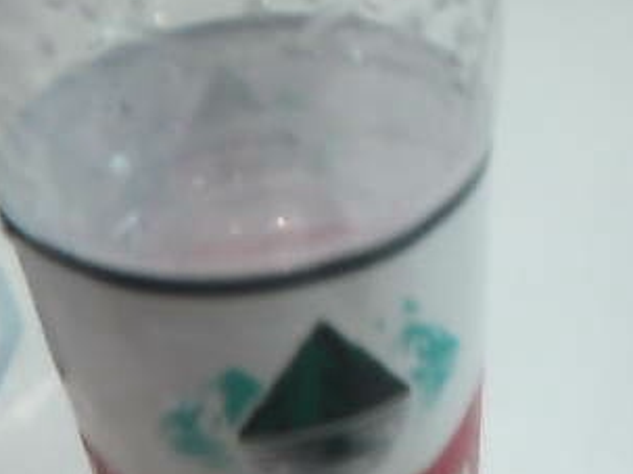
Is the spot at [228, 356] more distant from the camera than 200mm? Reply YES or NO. NO
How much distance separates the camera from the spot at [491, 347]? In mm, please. Looks like 263mm.
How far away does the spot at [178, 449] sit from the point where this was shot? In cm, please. 10.5cm, roughly.
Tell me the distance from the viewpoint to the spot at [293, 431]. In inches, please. It's 4.0in away.
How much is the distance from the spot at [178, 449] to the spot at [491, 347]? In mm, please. ~171mm
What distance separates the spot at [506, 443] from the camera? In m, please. Roughly 0.237m.
